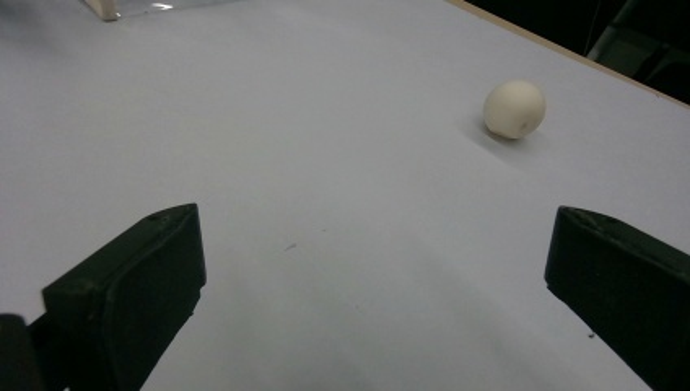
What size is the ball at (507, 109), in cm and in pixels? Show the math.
Physical span ≈ 3.9 cm
Edge pixels: (484, 109), (545, 109)
Span in the image = 545 − 484 = 61 px
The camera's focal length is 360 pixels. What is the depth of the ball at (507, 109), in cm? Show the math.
Distance = focal length × physical span ÷ span in the image = 360 × 3.9 ÷ 61 = 23.0 cm
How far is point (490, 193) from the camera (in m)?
0.212
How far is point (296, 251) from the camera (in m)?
0.165
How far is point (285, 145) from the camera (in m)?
0.214
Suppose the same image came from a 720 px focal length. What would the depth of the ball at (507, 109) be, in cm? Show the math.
Distance = focal length × physical span ÷ span in the image = 720 × 3.9 ÷ 61 = 46.0 cm
